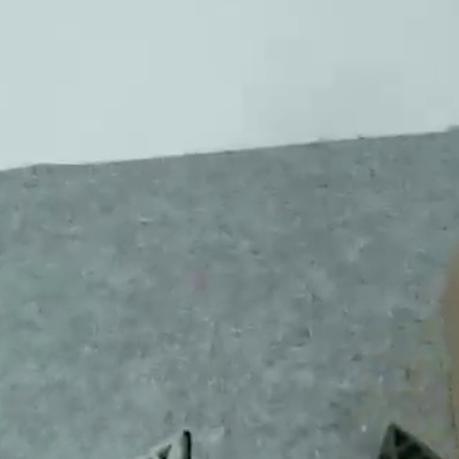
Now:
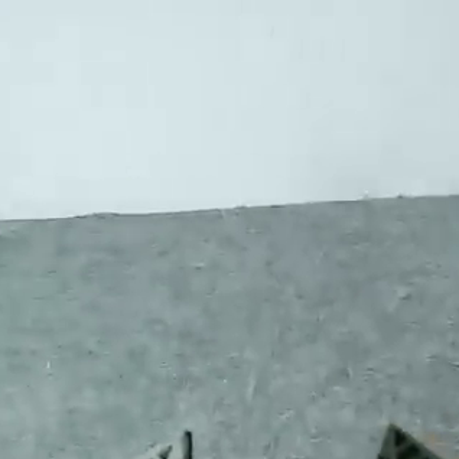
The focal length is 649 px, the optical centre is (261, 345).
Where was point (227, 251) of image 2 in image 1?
[176, 204]
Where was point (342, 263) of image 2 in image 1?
[299, 213]
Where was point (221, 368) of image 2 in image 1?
[173, 333]
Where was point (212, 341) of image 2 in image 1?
[163, 304]
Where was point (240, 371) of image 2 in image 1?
[193, 336]
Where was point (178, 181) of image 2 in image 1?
[119, 127]
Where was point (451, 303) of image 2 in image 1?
[413, 253]
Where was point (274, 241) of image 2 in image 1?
[227, 191]
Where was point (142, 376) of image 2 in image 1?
[87, 345]
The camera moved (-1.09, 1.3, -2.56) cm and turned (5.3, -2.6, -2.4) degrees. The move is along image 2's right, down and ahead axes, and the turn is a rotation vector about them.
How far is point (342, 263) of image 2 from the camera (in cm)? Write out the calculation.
Match in image 1: (299, 213)
Lens distortion: small
Corrected for the turn = (299, 213) rotated by (-5.3, 2.6, 2.4) degrees = (332, 276)
Parallax in y = 276 − 263 = 13 px
Pixels from centre = 276 − 345 = -69 px
Depth = (focal length × move down − pixels from centre × move ahead) ÷ parallax = (649 × 1.3 − (-69) × (-2.56)) ÷ 13 = (843.7 − 176.64) ÷ 13 = 667.06 ÷ 13 = 51.3 cm
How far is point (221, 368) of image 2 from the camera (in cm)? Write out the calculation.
Match in image 1: (173, 333)
Lens distortion: small
Corrected for the turn = (173, 333) rotated by (-5.3, 2.6, 2.4) degrees = (202, 390)
Parallax in y = 390 − 368 = 22 px
Pixels from centre = 390 − 345 = 45 px
Depth = (focal length × move down − pixels from centre × move ahead) ÷ parallax = (649 × 1.3 − 45 × (-2.56)) ÷ 22 = (843.7 − (-115.2)) ÷ 22 = 958.9 ÷ 22 = 43.6 cm
